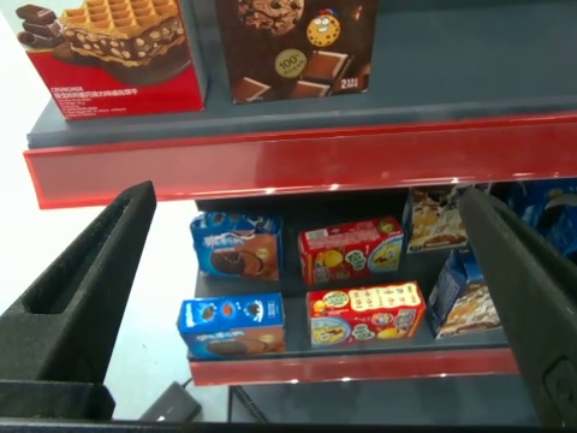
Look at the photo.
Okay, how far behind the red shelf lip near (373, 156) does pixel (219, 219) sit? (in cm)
33 cm.

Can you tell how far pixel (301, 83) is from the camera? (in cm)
25 cm.

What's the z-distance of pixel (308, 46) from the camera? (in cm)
23 cm.

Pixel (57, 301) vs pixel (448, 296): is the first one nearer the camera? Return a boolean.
True

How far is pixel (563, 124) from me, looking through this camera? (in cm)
24 cm.

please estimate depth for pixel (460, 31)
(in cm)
30 cm.

